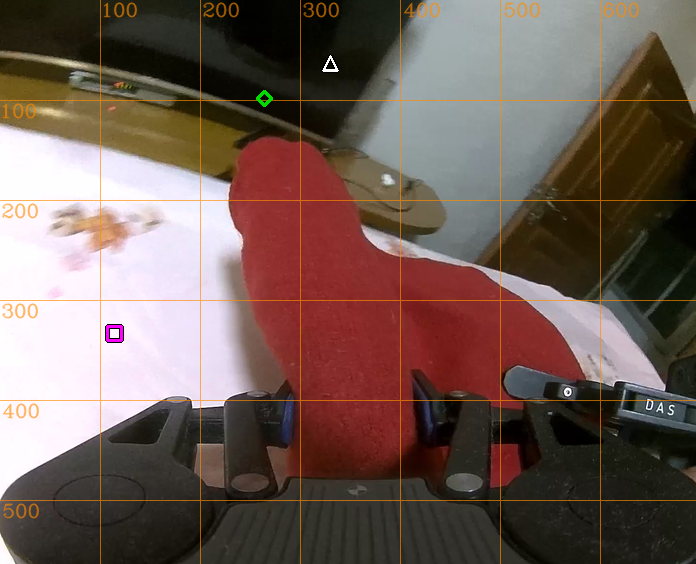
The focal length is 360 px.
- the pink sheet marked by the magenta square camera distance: 21.1 cm
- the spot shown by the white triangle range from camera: 71.8 cm
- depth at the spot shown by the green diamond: 74.0 cm
